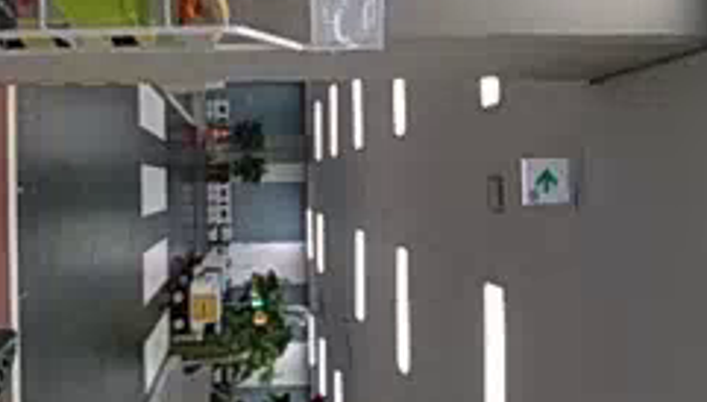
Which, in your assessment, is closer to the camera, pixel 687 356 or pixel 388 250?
pixel 687 356

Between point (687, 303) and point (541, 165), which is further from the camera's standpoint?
point (541, 165)

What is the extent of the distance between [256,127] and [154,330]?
5.03 metres

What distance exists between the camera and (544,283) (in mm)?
3687

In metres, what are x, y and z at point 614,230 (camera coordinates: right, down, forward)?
(1.136, 0.126, 2.999)

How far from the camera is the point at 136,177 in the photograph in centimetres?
611.4

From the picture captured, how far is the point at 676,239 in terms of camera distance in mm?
2598

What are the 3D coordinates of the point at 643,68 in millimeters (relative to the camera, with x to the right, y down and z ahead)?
(1168, -543, 2754)

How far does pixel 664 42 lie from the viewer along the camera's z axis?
7.684ft

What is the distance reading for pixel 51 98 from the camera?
343.9 cm

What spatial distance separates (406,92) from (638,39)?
429.3 cm

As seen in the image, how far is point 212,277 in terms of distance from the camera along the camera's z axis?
9328mm

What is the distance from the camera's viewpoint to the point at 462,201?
4.98 meters

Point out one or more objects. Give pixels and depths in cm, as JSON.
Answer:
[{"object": "white sign", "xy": [547, 180], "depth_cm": 322.7}]

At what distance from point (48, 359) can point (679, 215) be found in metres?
3.14

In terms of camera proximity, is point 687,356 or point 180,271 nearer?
point 687,356

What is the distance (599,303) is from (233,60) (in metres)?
2.04

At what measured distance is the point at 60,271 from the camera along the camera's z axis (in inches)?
141.59
